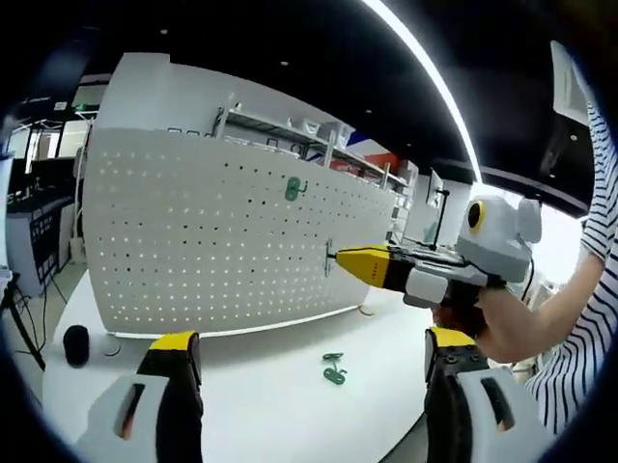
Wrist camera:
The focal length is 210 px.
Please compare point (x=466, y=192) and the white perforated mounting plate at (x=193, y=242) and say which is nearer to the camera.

the white perforated mounting plate at (x=193, y=242)

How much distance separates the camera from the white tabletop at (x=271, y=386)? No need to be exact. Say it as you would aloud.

twenty-eight centimetres

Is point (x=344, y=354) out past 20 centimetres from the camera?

yes

